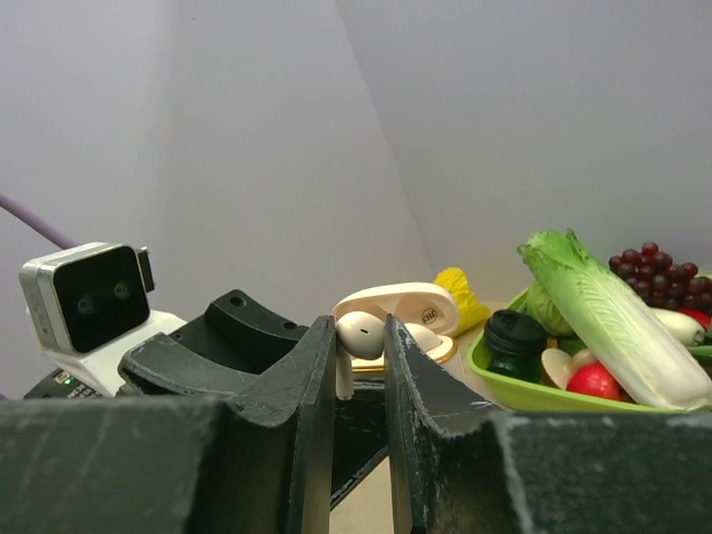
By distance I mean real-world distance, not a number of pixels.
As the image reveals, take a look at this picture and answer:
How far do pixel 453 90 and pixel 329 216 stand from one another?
1.054 feet

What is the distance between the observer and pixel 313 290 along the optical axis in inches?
33.44

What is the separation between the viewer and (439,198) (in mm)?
902

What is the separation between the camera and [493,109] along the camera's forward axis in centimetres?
71.3

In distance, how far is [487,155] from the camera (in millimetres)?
764

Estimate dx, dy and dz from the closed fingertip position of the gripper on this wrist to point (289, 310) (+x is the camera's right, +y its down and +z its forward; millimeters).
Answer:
(-139, 52, 675)

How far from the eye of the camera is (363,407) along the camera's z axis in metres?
0.172

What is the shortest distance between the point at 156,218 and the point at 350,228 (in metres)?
0.366

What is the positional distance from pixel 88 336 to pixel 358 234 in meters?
0.735

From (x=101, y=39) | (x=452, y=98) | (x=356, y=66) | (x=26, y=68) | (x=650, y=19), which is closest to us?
(x=650, y=19)

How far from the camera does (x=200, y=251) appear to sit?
2.385 feet

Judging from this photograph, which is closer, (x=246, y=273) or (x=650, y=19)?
(x=650, y=19)

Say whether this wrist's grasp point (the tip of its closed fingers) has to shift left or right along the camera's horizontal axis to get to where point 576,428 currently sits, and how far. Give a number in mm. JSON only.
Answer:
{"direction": "right", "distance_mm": 18}

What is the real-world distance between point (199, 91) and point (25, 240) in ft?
1.123

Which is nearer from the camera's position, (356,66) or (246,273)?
(246,273)

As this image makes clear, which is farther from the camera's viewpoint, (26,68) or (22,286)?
(26,68)

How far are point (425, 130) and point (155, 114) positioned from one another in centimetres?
47.4

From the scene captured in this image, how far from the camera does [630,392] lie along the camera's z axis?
46.4cm

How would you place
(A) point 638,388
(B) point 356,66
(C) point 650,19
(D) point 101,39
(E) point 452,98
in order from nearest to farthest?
(A) point 638,388, (C) point 650,19, (D) point 101,39, (E) point 452,98, (B) point 356,66

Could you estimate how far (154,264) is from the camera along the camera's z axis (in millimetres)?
686

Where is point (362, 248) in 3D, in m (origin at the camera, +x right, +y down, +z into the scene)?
(-0.006, -0.052, 0.911)

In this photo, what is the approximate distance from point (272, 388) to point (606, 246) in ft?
2.363

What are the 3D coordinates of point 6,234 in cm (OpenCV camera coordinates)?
(-47.7, -5.3, 57.5)

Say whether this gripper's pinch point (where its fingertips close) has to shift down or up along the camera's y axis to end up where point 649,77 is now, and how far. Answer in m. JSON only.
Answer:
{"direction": "up", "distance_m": 0.260}

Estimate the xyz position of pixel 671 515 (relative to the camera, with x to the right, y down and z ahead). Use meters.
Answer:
(0.021, 0.016, 0.029)

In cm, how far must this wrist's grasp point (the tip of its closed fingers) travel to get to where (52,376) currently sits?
18.7

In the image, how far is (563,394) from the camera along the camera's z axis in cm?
49.8
